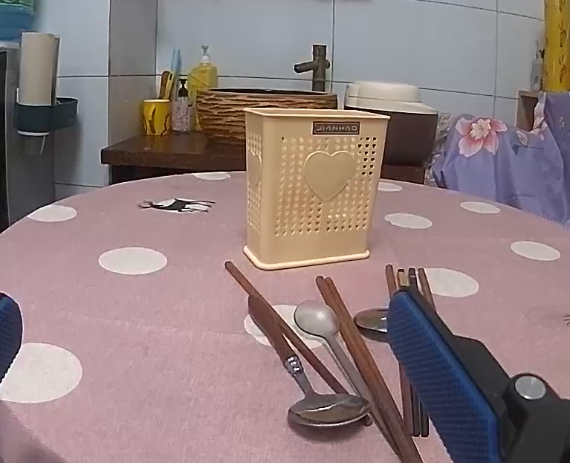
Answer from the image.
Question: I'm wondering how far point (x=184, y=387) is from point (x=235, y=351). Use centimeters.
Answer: 5.4

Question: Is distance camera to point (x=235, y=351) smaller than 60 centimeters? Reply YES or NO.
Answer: YES

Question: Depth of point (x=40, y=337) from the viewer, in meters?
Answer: 0.296

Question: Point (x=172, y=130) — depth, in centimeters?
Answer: 134.8

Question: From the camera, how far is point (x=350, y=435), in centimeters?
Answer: 24.5

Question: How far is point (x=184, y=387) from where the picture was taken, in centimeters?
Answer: 27.3

